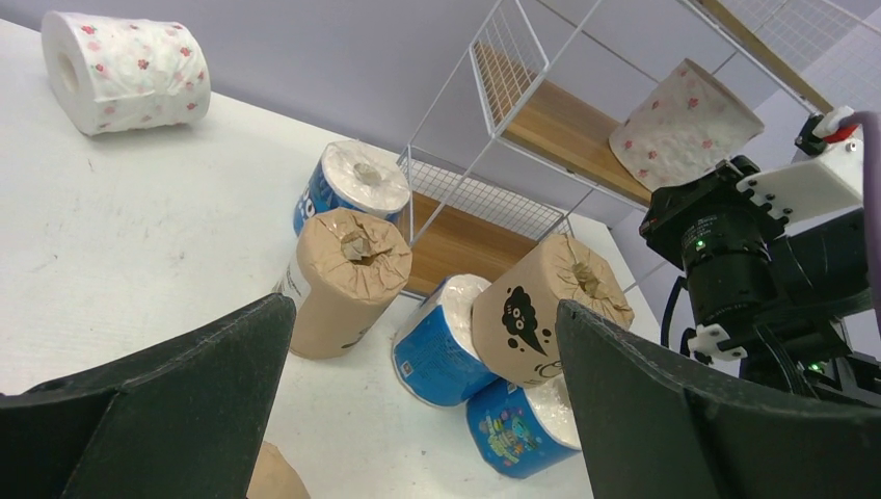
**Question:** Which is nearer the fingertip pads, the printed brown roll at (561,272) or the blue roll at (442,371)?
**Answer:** The printed brown roll.

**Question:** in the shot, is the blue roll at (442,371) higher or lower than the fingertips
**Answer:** Lower.

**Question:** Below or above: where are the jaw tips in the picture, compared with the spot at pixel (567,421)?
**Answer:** Above.

